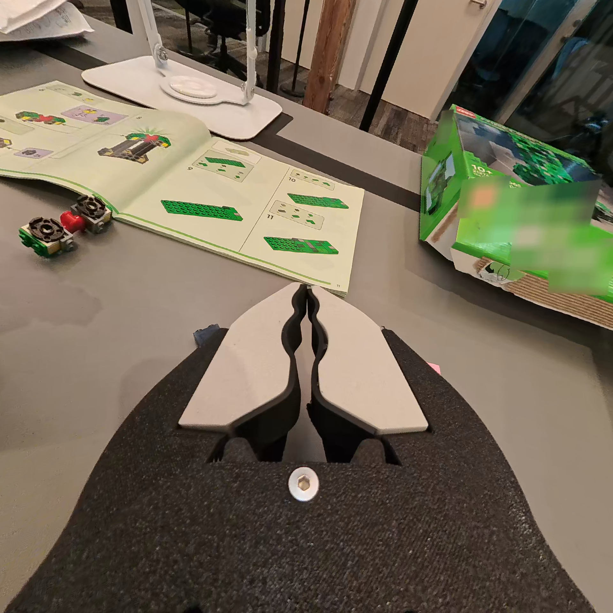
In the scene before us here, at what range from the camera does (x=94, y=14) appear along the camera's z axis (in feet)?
7.787

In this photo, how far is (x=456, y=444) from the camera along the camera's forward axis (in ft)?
0.197

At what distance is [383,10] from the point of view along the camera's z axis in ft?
8.324

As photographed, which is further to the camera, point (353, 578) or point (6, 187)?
point (6, 187)

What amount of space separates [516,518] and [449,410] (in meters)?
0.023

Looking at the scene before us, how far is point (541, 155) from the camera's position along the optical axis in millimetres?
329

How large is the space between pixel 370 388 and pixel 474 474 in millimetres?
28

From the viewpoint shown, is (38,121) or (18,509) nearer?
(18,509)

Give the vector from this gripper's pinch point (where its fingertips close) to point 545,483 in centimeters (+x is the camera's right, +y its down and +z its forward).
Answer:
(15.4, 12.4, 2.2)

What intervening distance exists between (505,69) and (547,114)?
1006 mm

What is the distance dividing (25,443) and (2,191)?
0.649 ft

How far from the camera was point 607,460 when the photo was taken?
0.186 meters

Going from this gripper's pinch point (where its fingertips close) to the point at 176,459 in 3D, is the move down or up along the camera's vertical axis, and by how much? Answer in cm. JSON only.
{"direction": "down", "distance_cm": 4.3}

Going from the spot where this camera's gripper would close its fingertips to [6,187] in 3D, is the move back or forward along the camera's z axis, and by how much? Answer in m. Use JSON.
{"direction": "forward", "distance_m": 0.056}

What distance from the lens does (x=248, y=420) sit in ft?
0.211

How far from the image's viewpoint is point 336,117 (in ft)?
7.719

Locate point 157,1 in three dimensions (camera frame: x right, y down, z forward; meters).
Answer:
(-1.769, -3.615, 3.047)

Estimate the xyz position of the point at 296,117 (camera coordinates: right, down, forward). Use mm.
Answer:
(-17, -306, 415)

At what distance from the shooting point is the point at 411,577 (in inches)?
1.54

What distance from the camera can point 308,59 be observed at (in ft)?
9.728

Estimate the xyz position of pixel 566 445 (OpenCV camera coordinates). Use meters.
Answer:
(0.187, 0.100, 0.185)

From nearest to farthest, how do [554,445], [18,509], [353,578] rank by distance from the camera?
[353,578] < [18,509] < [554,445]

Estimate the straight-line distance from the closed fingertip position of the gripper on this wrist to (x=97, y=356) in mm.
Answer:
126

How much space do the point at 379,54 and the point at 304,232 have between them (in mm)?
3743

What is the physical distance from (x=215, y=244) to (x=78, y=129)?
7.81 inches

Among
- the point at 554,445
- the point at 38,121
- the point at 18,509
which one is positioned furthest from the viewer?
the point at 38,121

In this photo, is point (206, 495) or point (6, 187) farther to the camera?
point (6, 187)
